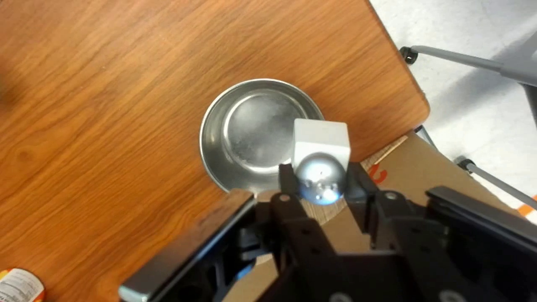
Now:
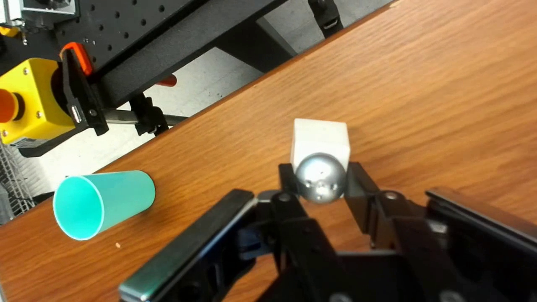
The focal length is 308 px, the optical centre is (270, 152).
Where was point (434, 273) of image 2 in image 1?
on the gripper
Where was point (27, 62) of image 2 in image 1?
out of view
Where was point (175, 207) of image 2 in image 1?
[19, 84]
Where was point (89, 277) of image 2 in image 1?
out of view
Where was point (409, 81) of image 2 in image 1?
out of view
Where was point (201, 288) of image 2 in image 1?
on the gripper
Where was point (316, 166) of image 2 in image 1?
moved
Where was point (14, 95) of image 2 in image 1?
out of view
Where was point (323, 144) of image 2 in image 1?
moved
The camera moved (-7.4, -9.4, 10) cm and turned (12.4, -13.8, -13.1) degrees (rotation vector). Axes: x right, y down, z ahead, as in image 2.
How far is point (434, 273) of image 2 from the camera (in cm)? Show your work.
Same point in image 1: it moves with the camera, so can't triangulate
Depth by eye ≈ 7.7 cm
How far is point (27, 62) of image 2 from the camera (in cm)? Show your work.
Same point in image 1: out of view, so can't triangulate
Depth by eye ≈ 32.2 cm
